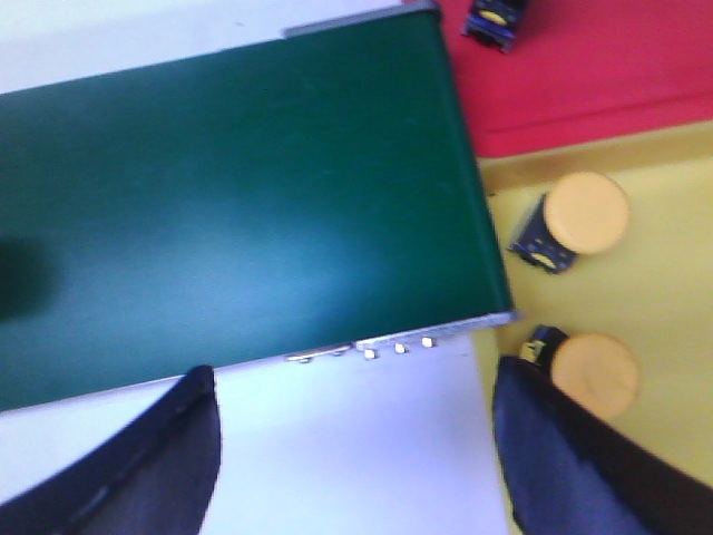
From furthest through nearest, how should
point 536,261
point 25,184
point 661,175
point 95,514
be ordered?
point 661,175 > point 536,261 > point 25,184 > point 95,514

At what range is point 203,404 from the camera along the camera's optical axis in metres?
0.100

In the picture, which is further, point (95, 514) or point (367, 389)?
point (367, 389)

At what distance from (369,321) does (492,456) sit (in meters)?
0.124

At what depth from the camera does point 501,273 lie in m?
0.259

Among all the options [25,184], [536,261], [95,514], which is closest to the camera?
[95,514]

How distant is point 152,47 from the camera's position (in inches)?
13.52

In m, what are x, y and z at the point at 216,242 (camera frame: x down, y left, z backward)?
(-0.006, 0.064, -0.258)

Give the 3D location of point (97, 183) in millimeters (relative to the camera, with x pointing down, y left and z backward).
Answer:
(-34, 121, -261)

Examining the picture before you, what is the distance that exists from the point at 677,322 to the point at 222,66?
28.7cm

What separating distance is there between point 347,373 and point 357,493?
0.065 metres

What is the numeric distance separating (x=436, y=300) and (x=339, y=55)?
0.419 feet

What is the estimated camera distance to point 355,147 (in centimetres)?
26.4

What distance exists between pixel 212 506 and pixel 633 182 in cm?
30.8

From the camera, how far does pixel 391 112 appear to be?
26.6 cm

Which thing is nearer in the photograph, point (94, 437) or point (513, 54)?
point (94, 437)

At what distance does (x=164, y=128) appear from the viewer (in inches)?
10.40

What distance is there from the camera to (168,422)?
0.288ft

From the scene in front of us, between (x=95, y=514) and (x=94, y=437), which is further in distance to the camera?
(x=94, y=437)

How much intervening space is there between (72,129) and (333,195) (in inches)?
5.04

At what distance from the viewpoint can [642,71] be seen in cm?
33.8

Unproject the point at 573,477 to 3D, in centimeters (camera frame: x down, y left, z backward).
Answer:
(3.2, -3.1, -7.9)

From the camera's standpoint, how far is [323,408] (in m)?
0.316
